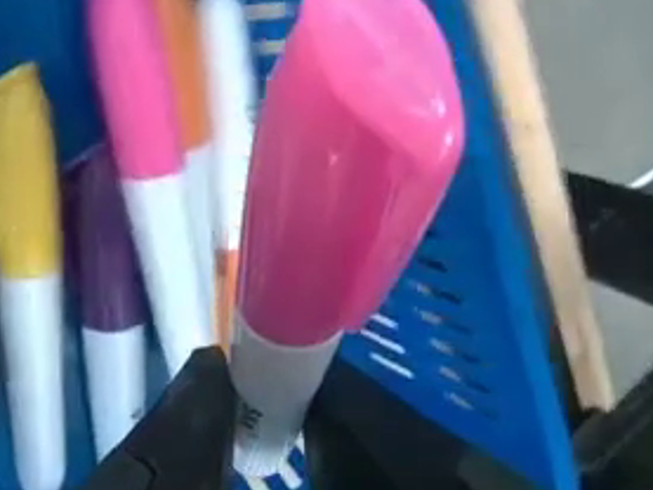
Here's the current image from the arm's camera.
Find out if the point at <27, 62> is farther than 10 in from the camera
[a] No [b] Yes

[a] No

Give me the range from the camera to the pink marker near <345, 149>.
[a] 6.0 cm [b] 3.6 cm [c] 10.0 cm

[a] 6.0 cm

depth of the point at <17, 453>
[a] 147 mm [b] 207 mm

[a] 147 mm

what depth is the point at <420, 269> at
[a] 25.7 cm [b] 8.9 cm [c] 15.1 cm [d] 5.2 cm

[c] 15.1 cm

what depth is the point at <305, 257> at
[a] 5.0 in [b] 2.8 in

[b] 2.8 in

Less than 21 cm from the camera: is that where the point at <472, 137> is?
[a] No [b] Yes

[b] Yes

